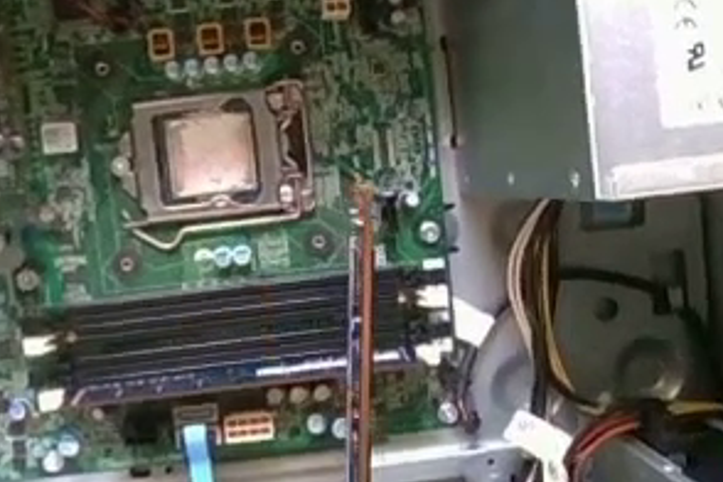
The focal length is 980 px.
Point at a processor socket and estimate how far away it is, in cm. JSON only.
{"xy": [217, 161], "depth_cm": 37.1}
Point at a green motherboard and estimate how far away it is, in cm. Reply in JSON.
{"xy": [178, 52], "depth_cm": 37.1}
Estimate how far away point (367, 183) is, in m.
0.379
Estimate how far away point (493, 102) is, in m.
0.323
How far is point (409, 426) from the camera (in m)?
0.389
